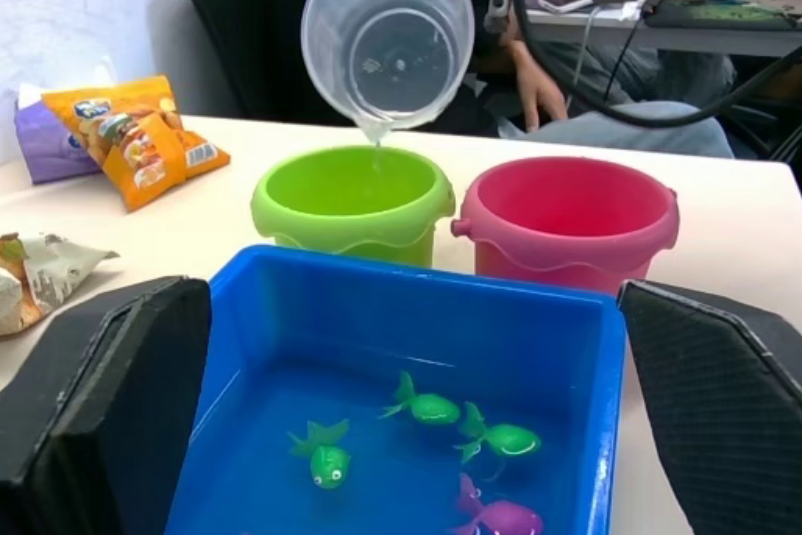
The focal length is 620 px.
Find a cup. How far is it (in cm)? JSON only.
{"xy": [386, 38], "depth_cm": 38.0}
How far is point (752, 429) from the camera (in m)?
0.067
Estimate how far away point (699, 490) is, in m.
0.077
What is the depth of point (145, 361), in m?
0.068
